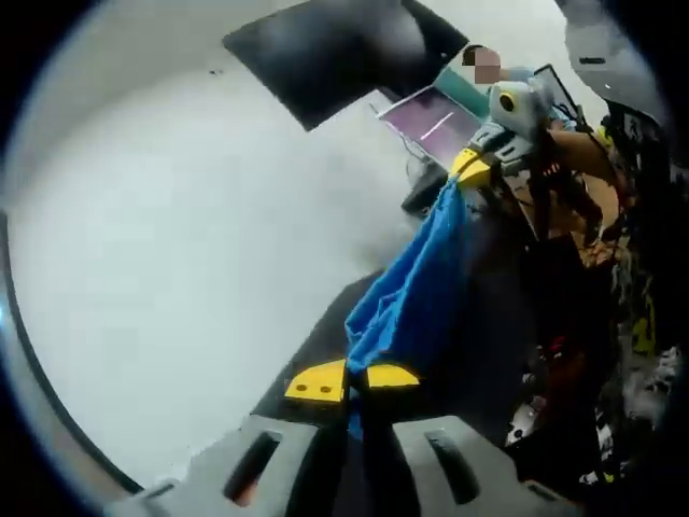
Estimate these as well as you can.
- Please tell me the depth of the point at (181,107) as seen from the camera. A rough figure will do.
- Around 30in
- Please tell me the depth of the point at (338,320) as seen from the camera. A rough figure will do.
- Around 27in
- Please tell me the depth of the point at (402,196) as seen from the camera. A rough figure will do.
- Around 55in
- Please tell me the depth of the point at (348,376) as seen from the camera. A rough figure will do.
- Around 4in
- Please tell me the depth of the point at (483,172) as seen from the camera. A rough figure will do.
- Around 8in
